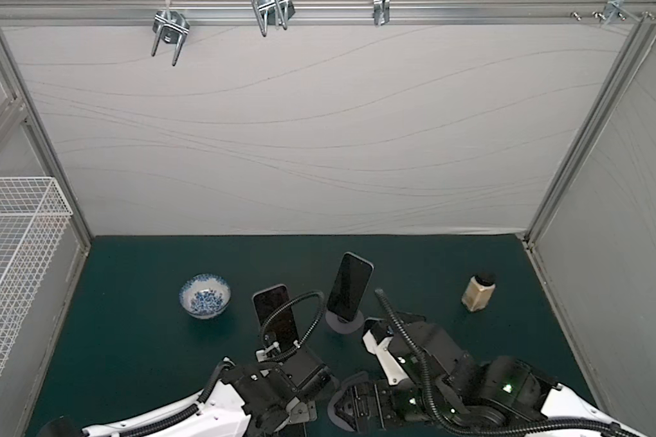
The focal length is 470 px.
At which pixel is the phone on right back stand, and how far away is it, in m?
(352, 277), 1.101 m
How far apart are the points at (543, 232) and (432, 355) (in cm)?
90.1
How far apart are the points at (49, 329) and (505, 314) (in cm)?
107.0
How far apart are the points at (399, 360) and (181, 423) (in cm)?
26.0
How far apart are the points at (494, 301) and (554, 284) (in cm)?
25.6
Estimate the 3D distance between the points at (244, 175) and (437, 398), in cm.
75.9
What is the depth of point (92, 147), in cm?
106.4
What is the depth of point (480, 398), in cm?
50.0
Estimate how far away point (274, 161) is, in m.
1.110
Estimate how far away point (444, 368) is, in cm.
53.1
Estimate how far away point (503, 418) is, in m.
0.489
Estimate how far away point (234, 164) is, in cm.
110.0
